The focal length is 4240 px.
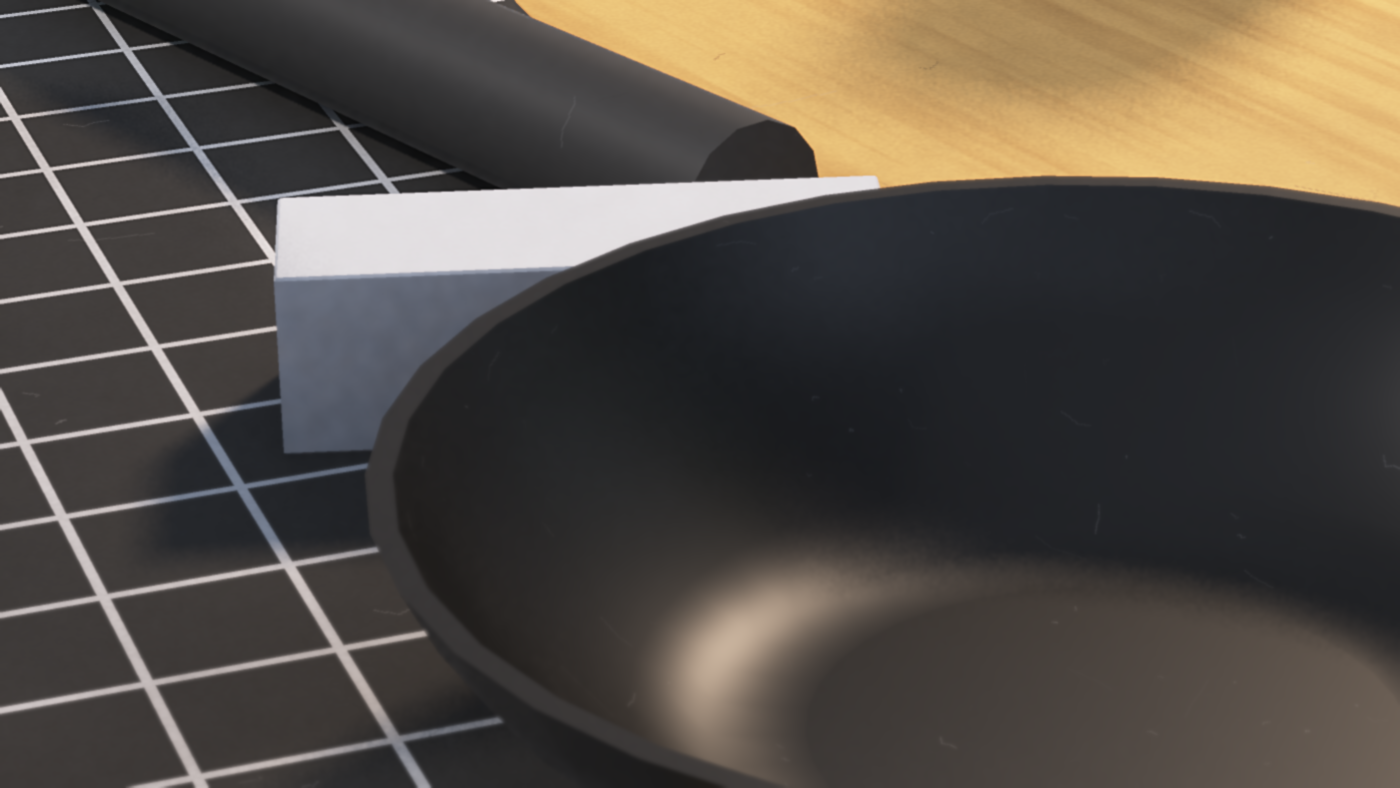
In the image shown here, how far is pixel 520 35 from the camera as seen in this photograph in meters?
0.615

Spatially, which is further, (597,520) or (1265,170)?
(1265,170)

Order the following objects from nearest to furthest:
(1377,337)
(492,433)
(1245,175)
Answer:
(492,433) → (1377,337) → (1245,175)

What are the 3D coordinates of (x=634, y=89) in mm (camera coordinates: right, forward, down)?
(-9, 595, -43)

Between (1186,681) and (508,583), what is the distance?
0.257 ft

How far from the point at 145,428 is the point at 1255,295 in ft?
0.479

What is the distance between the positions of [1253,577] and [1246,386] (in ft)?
0.092

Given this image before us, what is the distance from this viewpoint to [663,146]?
58.5 centimetres

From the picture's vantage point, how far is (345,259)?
21.36 inches

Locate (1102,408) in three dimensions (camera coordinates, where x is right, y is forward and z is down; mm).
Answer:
(50, 523, 2)

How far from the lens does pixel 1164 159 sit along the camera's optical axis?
2.102ft

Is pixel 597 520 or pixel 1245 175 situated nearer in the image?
pixel 597 520

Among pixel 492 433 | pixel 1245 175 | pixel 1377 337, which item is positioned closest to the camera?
pixel 492 433

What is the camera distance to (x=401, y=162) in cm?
63.9

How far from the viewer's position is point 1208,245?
0.527 metres

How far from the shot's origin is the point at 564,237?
1.798 feet

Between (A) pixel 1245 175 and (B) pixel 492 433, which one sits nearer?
(B) pixel 492 433

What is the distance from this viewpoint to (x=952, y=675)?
484mm

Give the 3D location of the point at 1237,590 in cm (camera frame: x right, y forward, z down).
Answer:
(6.4, 50.2, 2.3)

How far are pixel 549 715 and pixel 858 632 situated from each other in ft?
0.298

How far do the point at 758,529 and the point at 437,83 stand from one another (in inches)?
5.38

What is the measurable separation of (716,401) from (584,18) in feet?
0.651

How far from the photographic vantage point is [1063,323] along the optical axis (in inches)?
20.77
